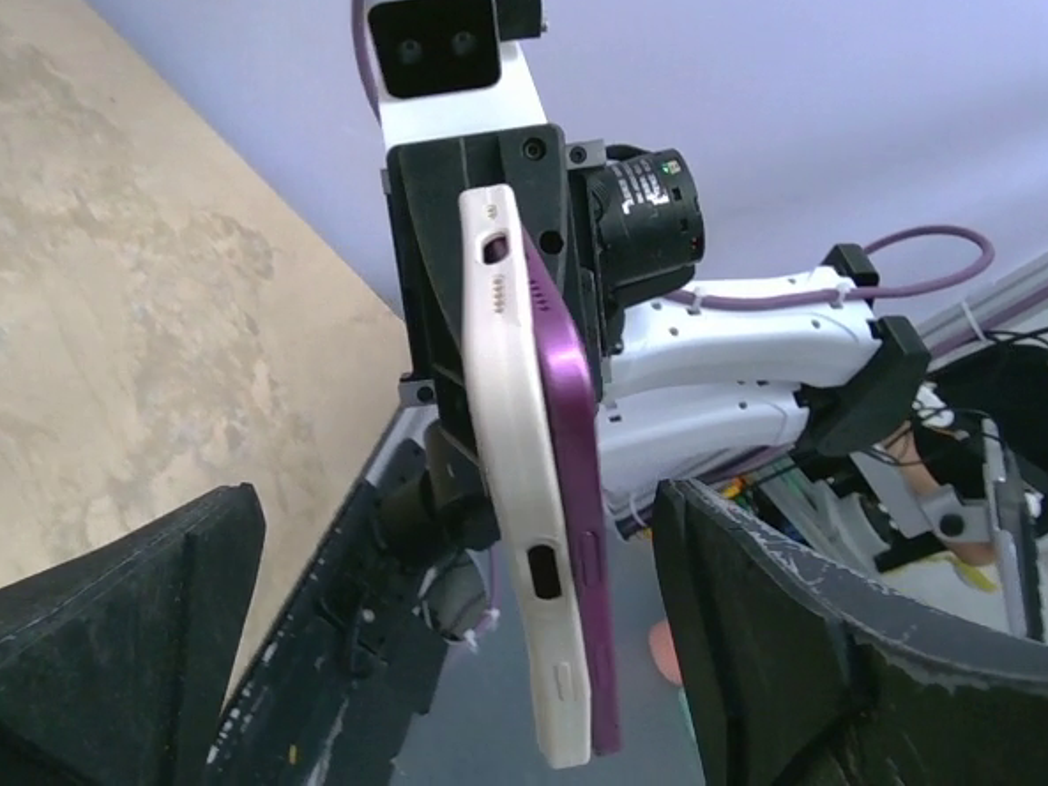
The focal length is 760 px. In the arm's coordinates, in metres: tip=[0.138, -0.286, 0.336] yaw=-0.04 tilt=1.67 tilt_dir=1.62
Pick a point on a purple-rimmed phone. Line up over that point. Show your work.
Purple-rimmed phone: at (557, 340)
Spot straight below the gripper: (459, 497)
Gap right in the picture ≈ -0.012 m, after correcting for the viewing angle (in raw pixels, the point is right of the landing spot)
Gap up in the picture ≈ 0.005 m
Picture right, in the arm's axes = (cos(yaw), sin(yaw)) = (cos(-0.04), sin(-0.04)) = (0.999, -0.040)
Picture up, in the arm's axes = (-sin(yaw), cos(yaw)) = (0.040, 0.999)
Move = gap right × picture right + gap up × picture up = -0.012 × (0.999, -0.040) + 0.005 × (0.040, 0.999) = (-0.012, 0.005) m
Target = tip + move = (0.138, -0.286) + (-0.012, 0.005) = (0.126, -0.281) m
Distance to move = √((-0.012)² + 0.005²) = 0.013 m
Lined up before moving (within 0.02 m)? 0.013 < 0.02, so yes
